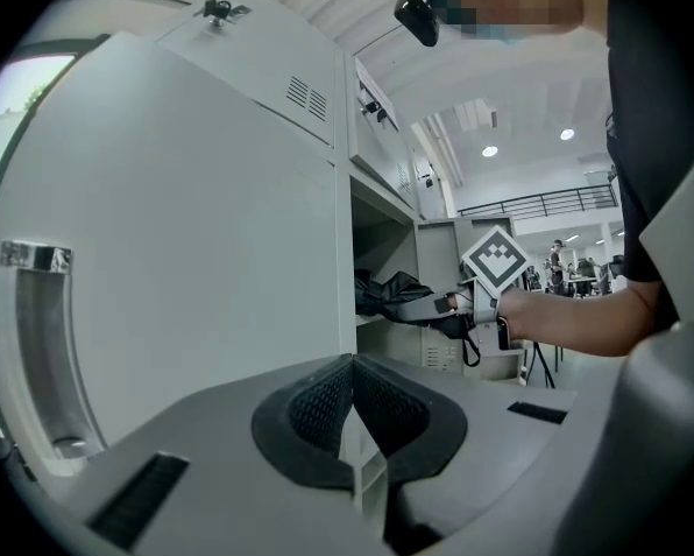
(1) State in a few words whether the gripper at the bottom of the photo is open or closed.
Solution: Closed, with its tips together
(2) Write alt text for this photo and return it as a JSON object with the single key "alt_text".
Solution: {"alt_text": "Fisheye view from a gripper beside grey metal lockers, with a person in a dark top reaching a handheld device towards black material in an open compartment."}
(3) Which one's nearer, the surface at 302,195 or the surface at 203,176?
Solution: The surface at 203,176
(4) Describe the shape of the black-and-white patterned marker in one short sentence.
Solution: It is a square tilted onto one corner, so it looks like a diamond.
